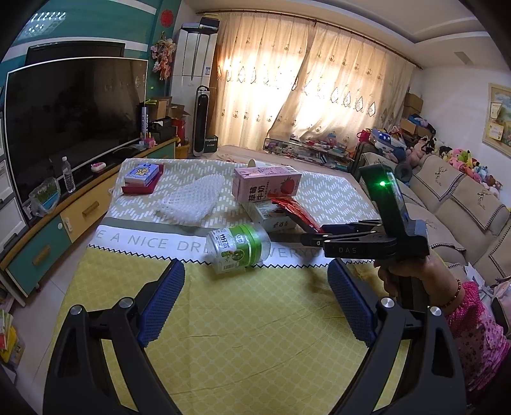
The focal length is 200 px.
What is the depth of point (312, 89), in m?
2.290
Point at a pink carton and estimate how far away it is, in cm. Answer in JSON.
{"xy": [252, 183], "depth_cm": 30.6}
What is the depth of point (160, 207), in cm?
29.9
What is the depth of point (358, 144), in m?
2.408
